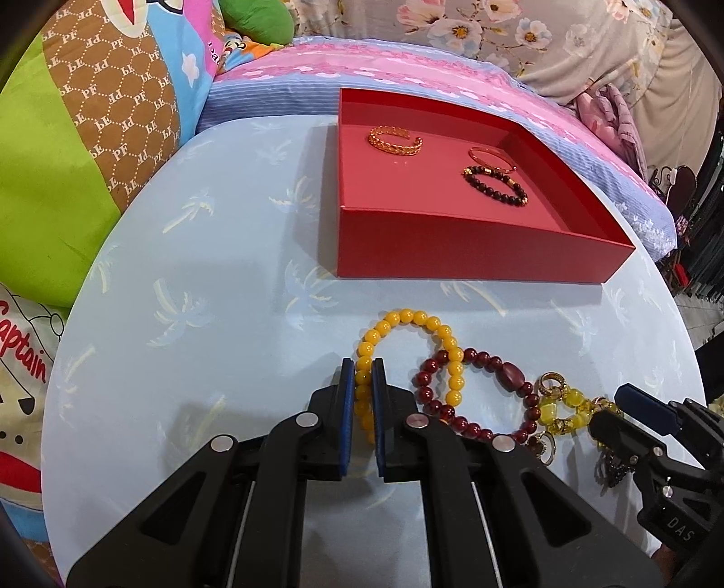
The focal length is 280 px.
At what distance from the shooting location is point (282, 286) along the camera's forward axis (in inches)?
5.90

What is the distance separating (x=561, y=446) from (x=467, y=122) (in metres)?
0.35

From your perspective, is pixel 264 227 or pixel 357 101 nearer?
pixel 264 227

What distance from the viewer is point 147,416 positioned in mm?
96

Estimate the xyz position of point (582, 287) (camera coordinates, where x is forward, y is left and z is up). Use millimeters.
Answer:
(178, -183, 5)

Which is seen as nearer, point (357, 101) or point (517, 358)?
point (517, 358)

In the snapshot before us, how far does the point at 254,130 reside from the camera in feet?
0.88

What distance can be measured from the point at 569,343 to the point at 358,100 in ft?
1.03

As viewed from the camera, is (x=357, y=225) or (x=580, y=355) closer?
(x=357, y=225)

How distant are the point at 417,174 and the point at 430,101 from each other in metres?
0.13

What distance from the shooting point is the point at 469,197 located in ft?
0.73

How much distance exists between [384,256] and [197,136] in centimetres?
30.5

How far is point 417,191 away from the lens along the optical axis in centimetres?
21.7

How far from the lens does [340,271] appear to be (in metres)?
0.15

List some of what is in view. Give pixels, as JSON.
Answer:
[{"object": "opaque yellow bead bracelet", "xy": [407, 316]}, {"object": "dark red bead bracelet", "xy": [479, 362]}]

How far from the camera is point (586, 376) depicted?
0.440 feet

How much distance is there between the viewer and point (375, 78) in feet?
1.14

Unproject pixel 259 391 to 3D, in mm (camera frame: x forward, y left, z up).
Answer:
(116, 47, -45)
